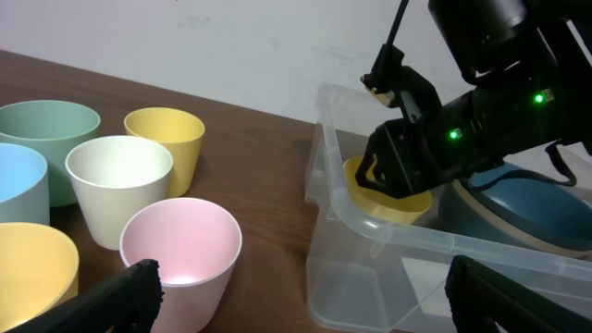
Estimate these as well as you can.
**Question:** In the picture, would the pink cup located at <181, 232> be moved right or left to get to the blue bowl located at <23, 165>?
**Answer:** left

**Question:** To get to the blue bowl located at <23, 165>, what vertical direction in the photo does the pink cup located at <181, 232> need to move in?
**Answer:** up

